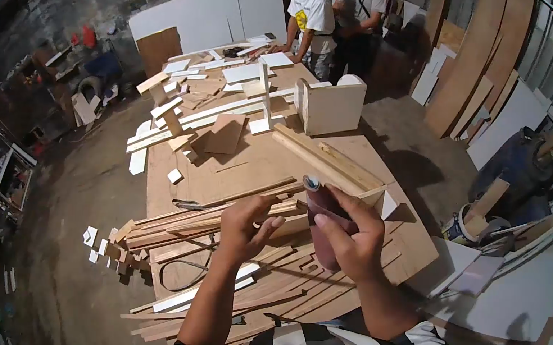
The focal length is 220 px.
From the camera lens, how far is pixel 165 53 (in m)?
2.55

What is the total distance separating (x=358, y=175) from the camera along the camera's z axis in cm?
94.0

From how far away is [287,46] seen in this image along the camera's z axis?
173.4cm

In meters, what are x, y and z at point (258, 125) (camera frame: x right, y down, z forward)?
(-0.099, -0.262, 1.206)

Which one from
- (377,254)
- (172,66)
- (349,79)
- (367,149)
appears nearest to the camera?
(377,254)

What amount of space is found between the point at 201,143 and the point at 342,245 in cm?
103.9

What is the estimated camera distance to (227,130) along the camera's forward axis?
1196 mm

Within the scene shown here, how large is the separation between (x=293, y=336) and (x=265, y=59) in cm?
101.3

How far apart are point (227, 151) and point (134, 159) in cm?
62.6

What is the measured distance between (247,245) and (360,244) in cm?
17.1

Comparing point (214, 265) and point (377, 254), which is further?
point (214, 265)

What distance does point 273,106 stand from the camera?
1119mm

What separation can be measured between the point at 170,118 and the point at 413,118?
2526 millimetres

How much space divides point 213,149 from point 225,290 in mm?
885

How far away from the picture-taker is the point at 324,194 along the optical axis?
0.28 m

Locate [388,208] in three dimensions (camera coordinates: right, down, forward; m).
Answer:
(0.451, 0.145, 0.799)

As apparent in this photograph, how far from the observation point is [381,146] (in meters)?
2.04

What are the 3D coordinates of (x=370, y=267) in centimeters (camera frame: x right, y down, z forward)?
(13.2, 13.4, 27.0)

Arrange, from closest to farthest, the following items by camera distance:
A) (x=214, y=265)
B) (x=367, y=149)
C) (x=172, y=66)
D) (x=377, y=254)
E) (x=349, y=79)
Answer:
1. (x=377, y=254)
2. (x=214, y=265)
3. (x=349, y=79)
4. (x=367, y=149)
5. (x=172, y=66)

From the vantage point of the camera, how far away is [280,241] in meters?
0.83

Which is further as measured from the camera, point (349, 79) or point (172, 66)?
point (172, 66)

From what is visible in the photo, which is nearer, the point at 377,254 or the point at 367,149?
the point at 377,254

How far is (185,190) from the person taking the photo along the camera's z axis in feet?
3.34
